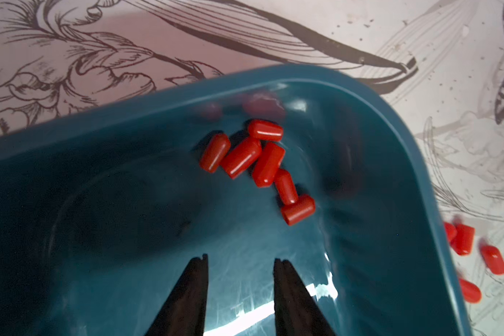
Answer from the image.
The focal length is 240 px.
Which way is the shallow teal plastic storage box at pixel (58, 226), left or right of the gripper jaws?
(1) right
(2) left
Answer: 2
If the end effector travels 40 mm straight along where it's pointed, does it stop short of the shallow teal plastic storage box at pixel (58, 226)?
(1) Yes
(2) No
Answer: 2
